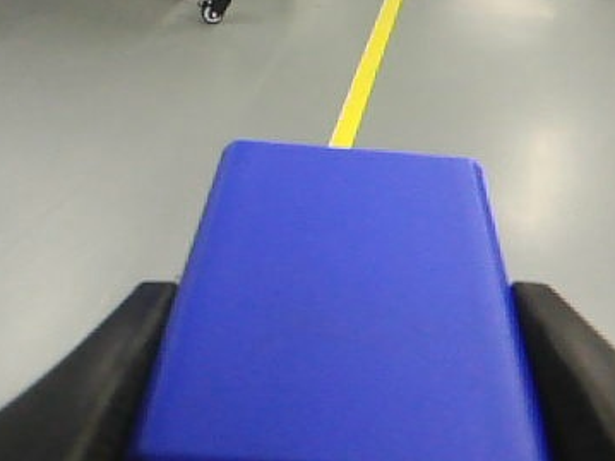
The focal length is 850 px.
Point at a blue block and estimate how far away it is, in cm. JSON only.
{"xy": [341, 408], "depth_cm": 9.0}
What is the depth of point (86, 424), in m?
0.08
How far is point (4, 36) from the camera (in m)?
2.38
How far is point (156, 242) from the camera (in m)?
1.68
